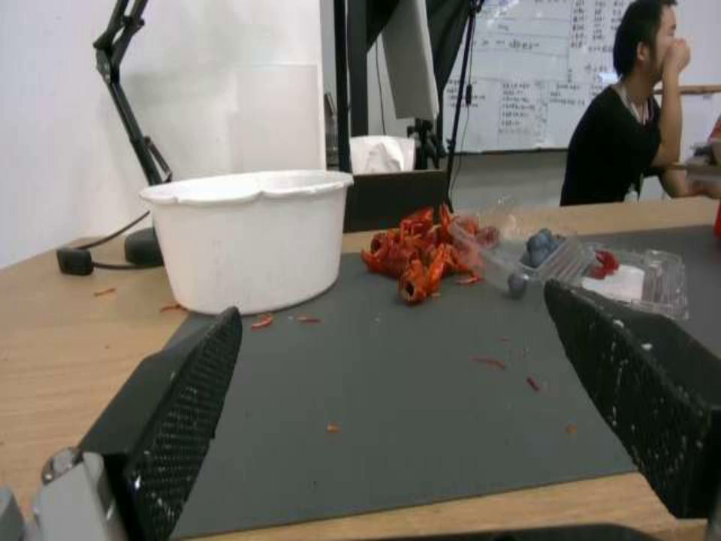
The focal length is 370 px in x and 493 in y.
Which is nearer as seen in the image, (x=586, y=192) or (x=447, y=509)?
(x=447, y=509)

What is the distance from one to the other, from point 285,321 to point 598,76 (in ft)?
10.183

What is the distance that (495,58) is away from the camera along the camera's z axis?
97.61 inches

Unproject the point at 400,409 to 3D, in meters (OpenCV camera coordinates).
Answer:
(0.024, 0.061, 0.217)

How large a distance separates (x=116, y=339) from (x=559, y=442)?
0.352 m

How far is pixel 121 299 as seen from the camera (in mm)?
413

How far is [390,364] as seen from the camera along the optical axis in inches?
10.30

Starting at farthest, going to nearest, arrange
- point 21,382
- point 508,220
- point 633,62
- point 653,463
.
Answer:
point 633,62 > point 508,220 > point 21,382 > point 653,463

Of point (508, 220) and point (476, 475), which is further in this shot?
point (508, 220)

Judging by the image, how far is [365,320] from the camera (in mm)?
327

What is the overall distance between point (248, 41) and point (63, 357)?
0.541m

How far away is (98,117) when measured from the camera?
0.675m

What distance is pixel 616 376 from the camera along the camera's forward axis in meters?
0.086

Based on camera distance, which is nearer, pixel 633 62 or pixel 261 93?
pixel 261 93

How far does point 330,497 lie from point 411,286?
0.213 metres

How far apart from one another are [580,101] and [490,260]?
9.419 feet

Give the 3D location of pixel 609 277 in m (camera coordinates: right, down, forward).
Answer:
(0.269, 0.004, 0.390)

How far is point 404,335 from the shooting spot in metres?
0.301

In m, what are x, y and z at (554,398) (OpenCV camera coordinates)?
(0.117, 0.057, 0.218)

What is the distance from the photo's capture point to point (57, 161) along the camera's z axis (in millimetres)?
678

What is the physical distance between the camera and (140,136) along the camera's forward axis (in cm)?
58.1

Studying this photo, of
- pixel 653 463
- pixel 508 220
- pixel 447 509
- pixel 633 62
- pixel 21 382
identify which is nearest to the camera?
pixel 653 463

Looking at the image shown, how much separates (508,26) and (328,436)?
2792 mm
